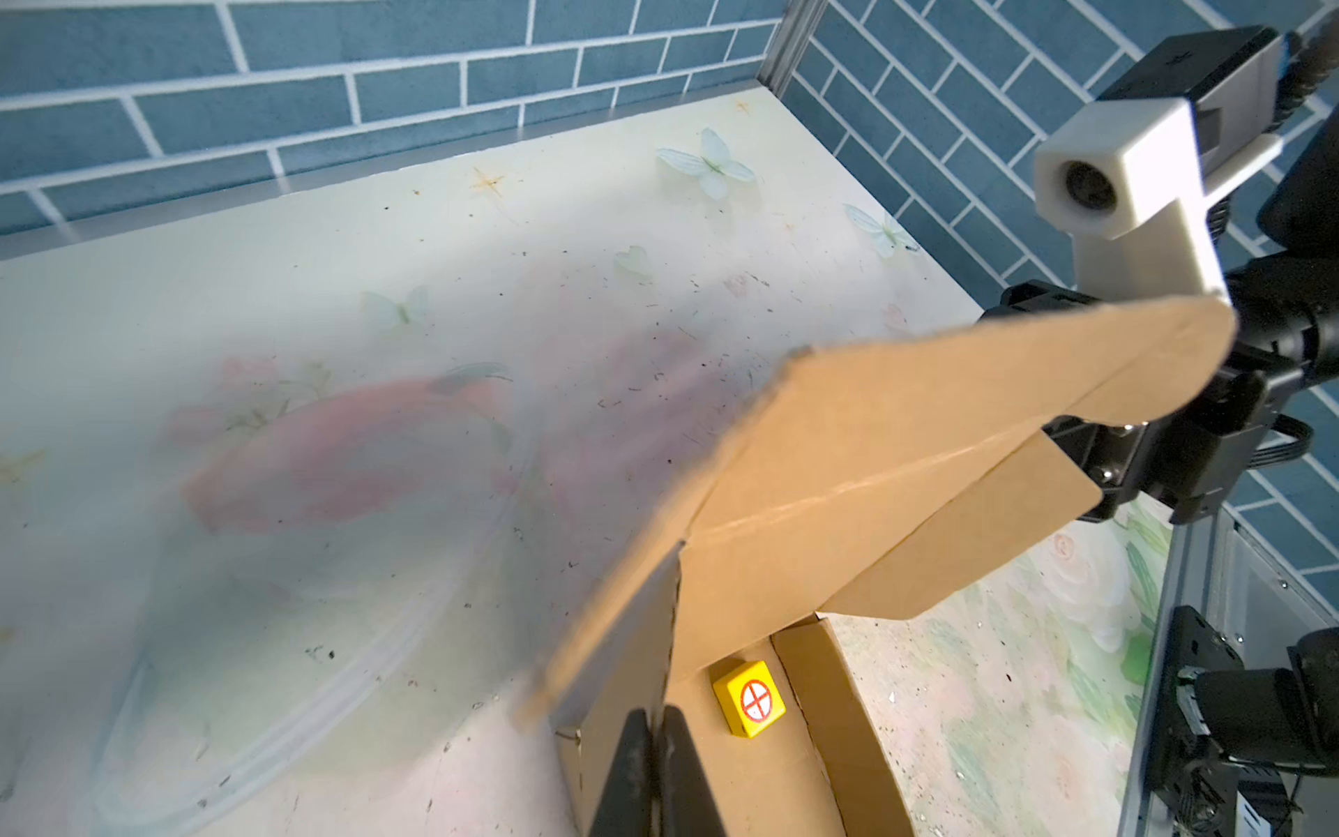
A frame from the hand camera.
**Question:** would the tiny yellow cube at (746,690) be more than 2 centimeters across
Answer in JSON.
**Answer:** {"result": true}

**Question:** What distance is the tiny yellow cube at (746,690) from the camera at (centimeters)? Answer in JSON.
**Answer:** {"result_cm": 27.2}

